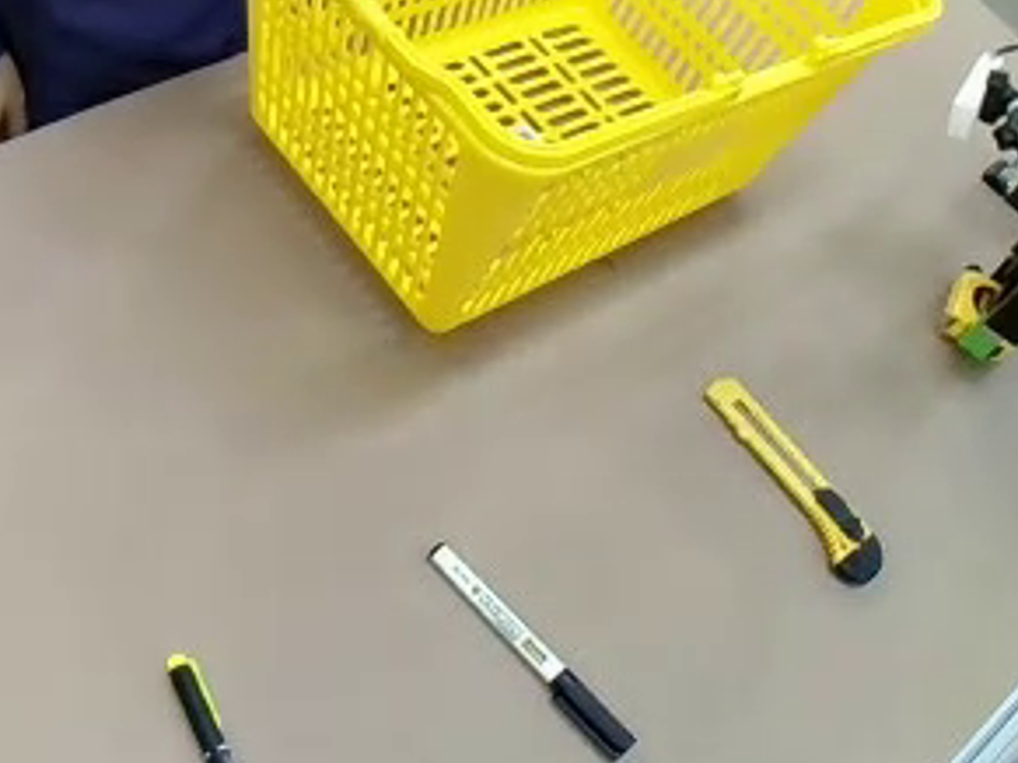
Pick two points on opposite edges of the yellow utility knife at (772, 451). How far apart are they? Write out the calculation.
Actual size ≈ 14.2 cm
Edges: (718, 383), (871, 574)
Apparent size = √((871 - 718)² + (574 - 383)²) = 245 px
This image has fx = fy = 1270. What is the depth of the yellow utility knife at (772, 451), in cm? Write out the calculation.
Depth = focal length · actual size / apparent size = 1270 · 14.2 / 245 = 73.6 cm
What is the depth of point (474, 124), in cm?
51.1
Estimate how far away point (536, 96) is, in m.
0.798
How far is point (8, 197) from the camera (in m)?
0.617
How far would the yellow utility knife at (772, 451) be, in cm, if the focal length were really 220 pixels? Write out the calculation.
Depth = focal length · actual size / apparent size = 220 · 14.2 / 245 = 12.8 cm
